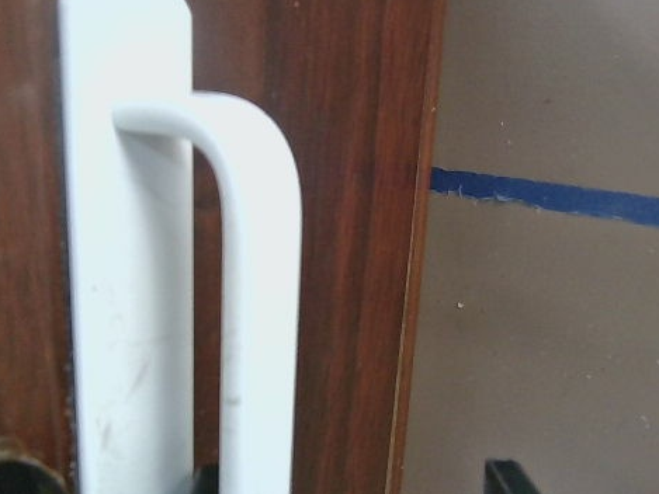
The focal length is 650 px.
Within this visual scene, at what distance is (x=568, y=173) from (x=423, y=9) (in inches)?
3.02

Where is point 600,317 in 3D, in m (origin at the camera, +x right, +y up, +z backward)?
(0.097, -0.025, -0.236)

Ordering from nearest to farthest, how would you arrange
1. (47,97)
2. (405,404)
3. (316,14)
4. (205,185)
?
(47,97) → (205,185) → (316,14) → (405,404)

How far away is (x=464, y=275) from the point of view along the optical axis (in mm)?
260

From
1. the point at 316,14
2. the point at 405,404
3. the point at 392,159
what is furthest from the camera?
the point at 405,404

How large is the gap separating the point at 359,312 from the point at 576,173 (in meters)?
0.092

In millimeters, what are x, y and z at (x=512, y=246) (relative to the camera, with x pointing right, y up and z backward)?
(69, 0, -248)

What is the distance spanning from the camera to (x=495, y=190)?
0.815ft

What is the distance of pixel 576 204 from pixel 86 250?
0.179m

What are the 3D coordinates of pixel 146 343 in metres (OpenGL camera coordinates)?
(-0.035, -0.019, -0.125)

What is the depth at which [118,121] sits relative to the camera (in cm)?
11.1

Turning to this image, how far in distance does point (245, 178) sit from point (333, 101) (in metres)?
0.087

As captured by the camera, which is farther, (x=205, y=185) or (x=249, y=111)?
(x=205, y=185)

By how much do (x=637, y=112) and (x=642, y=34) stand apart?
2.5cm

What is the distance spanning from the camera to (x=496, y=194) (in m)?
0.248

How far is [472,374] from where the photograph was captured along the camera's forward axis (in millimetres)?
264

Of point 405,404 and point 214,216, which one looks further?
point 405,404

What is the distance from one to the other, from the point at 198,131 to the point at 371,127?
10.8cm

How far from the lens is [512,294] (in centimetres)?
25.1

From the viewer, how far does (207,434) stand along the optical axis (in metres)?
0.150

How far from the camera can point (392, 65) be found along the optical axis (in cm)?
21.1

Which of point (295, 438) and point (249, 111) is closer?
point (249, 111)

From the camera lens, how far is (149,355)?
0.126 m
